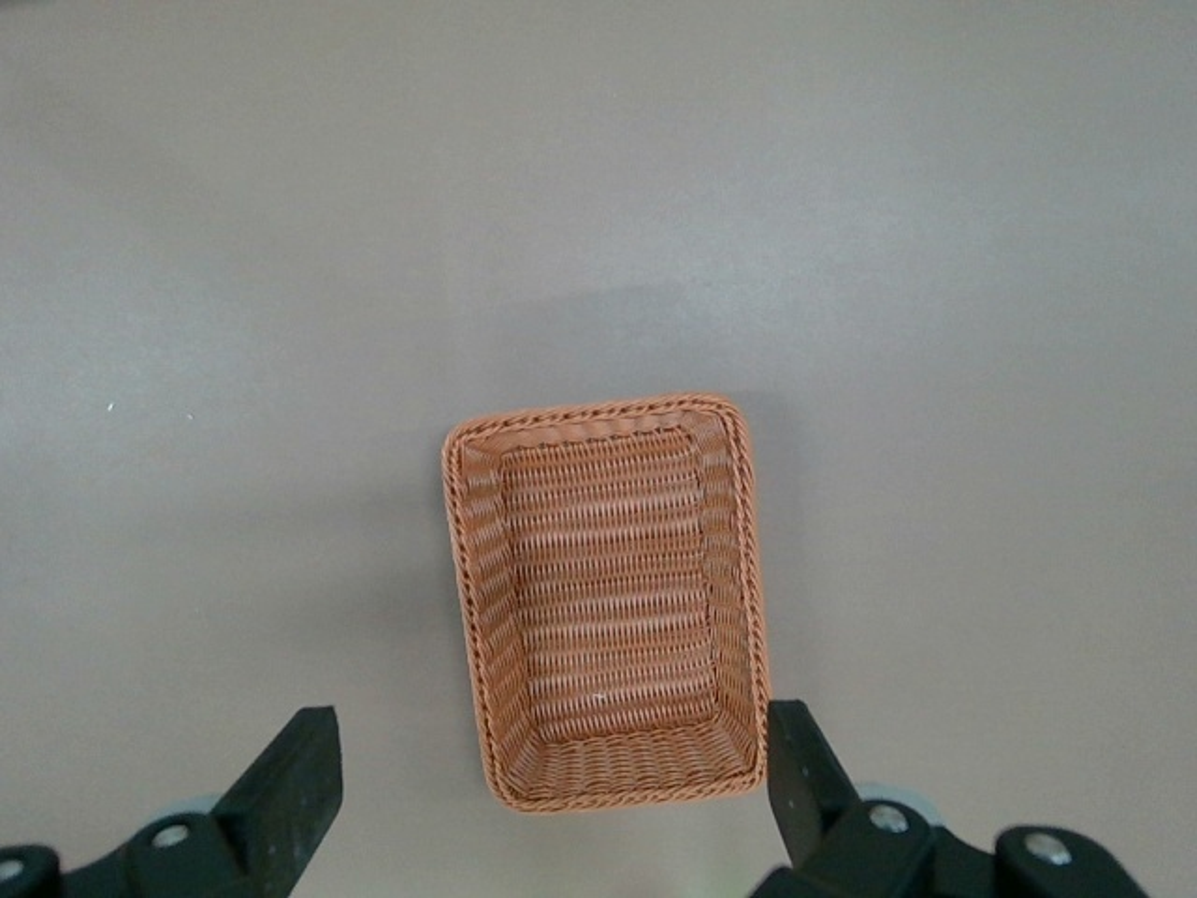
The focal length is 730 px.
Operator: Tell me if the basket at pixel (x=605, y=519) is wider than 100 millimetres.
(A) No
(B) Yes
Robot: B
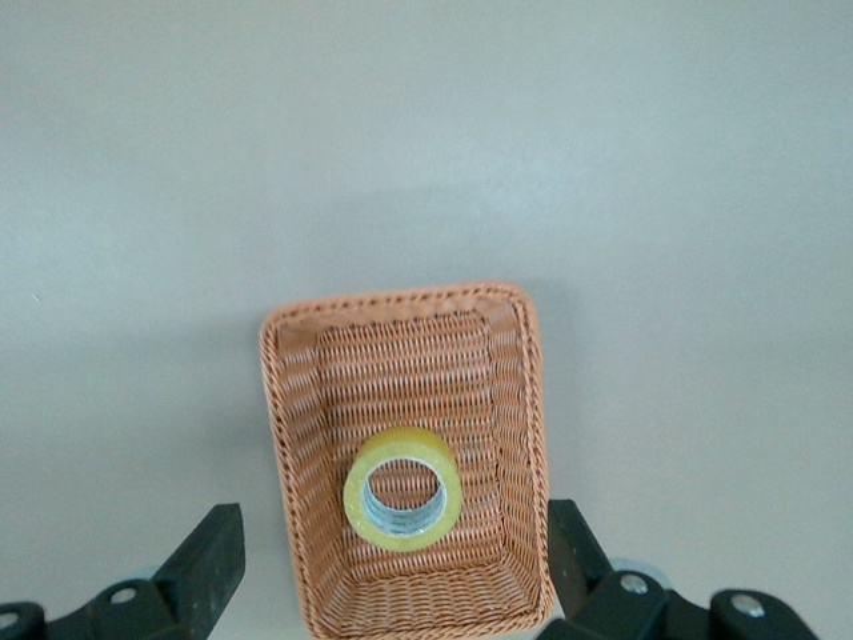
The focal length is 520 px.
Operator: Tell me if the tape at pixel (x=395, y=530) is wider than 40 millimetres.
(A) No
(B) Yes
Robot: B
